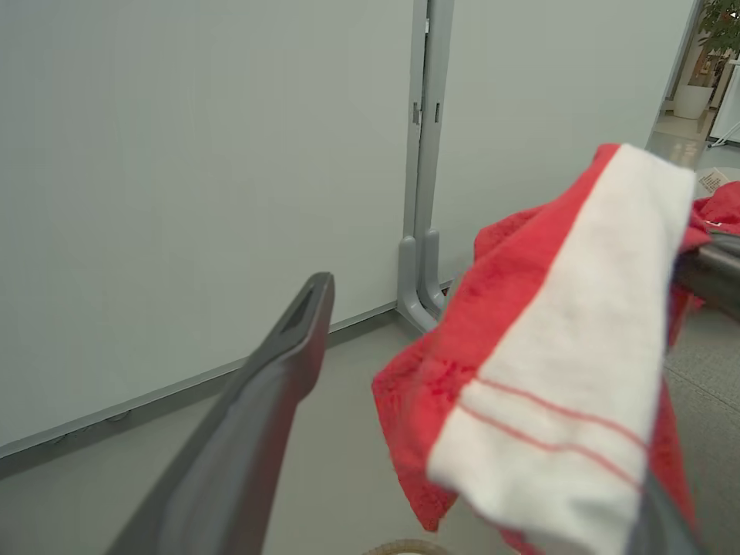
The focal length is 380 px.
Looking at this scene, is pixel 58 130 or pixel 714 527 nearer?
pixel 714 527

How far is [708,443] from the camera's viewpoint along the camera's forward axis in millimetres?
308

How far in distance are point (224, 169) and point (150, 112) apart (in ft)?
0.358

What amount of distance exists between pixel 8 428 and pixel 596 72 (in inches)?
51.88

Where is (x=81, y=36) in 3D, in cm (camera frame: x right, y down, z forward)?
(-30.4, -25.3, 39.3)

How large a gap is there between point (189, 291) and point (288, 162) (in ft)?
0.812

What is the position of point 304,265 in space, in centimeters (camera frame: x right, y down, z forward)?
(-11.4, -2.2, 67.6)

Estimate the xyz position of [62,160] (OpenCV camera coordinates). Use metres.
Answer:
(-0.347, -0.132, 0.434)

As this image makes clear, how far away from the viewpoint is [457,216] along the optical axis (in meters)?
0.840

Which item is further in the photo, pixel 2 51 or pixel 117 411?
pixel 117 411

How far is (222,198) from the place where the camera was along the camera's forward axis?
21.66 inches

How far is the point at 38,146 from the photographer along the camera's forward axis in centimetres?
41.7

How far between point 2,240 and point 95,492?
0.379 m

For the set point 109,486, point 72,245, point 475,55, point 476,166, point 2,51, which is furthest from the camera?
point 476,166

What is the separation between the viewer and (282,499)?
0.559 metres

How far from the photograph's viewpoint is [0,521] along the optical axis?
52.6 cm

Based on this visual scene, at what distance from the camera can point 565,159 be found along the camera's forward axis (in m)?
0.958

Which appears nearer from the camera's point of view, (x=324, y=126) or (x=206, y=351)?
(x=324, y=126)

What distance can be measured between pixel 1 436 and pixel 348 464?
487 millimetres

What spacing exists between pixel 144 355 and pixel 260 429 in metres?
0.625

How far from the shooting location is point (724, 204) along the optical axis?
0.354 metres

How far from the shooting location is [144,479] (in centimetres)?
58.3

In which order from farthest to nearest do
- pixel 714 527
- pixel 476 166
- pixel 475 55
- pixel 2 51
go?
pixel 476 166, pixel 475 55, pixel 2 51, pixel 714 527
